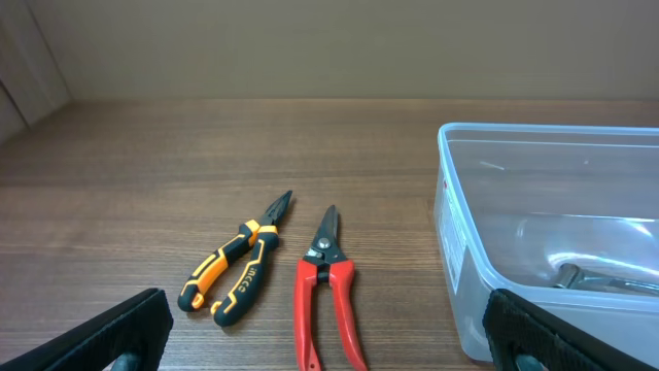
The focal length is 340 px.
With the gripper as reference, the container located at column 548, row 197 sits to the right.
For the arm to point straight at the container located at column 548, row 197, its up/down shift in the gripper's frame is 8.4 cm down.
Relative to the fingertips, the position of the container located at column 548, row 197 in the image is higher.
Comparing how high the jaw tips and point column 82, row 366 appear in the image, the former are higher.
